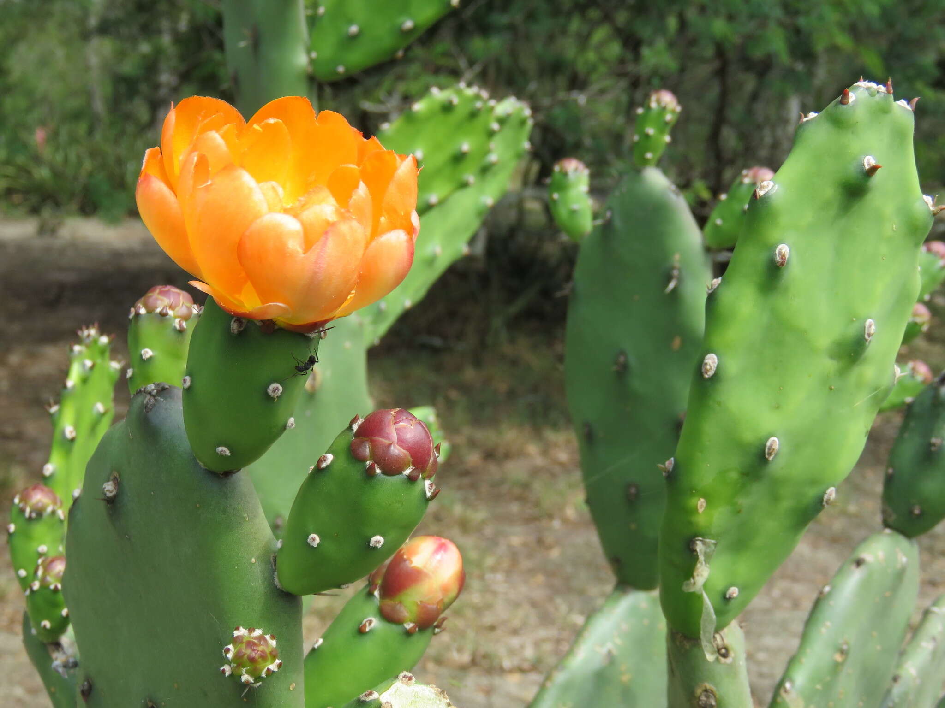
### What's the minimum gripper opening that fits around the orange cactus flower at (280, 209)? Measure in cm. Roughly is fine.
It measures about 6 centimeters.

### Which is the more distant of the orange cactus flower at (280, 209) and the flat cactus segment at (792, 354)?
The flat cactus segment lies farther out.

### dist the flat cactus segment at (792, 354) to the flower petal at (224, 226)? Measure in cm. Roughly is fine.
About 20 centimeters apart.

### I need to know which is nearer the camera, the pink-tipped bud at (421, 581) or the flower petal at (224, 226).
Pretty sure it's the flower petal.

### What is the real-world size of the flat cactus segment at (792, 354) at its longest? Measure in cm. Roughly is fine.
Probably 18 centimeters.

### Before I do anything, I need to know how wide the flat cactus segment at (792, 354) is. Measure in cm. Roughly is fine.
Approximately 6 centimeters.

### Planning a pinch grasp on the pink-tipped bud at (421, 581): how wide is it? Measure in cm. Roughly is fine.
2 centimeters, roughly.

